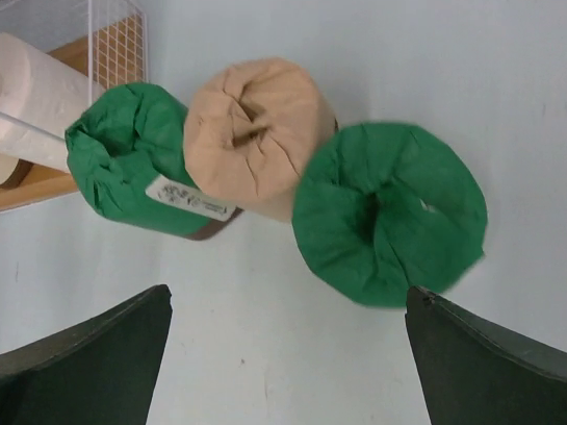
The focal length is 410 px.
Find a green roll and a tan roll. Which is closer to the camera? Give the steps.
Green roll: pixel (390, 219), depth ≈ 22.8 cm
Tan roll: pixel (258, 122), depth ≈ 27.7 cm
Comparison: 22.8 < 27.7
Closer: green roll
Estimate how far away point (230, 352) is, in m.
0.389
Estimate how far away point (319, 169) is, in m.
0.247
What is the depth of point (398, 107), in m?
0.349
